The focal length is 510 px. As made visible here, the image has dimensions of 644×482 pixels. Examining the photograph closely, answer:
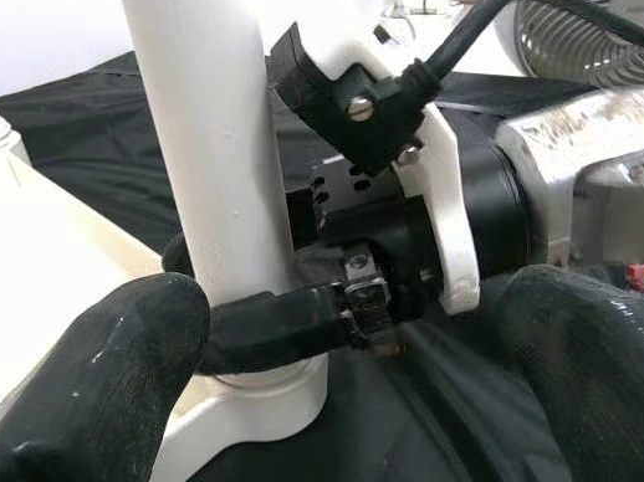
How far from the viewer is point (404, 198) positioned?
0.493 ft

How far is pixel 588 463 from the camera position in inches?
2.80

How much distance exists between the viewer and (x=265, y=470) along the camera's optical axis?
182 mm

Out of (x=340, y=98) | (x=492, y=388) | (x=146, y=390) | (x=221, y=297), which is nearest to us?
(x=146, y=390)

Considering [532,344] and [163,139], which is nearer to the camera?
[532,344]

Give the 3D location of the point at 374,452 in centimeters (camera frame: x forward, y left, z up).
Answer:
(18.6, -2.0, -7.9)

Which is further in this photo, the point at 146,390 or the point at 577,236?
the point at 577,236

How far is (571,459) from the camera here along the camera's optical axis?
0.076m

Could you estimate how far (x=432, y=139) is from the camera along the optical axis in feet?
0.440

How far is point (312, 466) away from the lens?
0.602 ft

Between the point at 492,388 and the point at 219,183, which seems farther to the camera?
the point at 492,388

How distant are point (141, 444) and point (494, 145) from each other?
138 millimetres

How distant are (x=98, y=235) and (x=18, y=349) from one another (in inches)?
2.68

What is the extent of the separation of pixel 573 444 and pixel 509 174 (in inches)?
3.88

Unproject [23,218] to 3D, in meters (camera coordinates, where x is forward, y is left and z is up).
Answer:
(0.297, 0.179, 0.014)

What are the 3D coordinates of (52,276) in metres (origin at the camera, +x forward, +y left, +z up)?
(0.251, 0.137, -0.018)

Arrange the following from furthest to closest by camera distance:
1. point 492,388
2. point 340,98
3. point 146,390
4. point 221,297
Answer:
point 492,388 → point 221,297 → point 340,98 → point 146,390

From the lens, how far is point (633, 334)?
67 mm

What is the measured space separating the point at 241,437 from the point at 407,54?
144mm

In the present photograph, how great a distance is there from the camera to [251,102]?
13.9 cm

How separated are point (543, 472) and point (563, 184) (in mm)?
103

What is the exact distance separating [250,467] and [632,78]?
1.731 feet

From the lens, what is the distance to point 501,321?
99mm
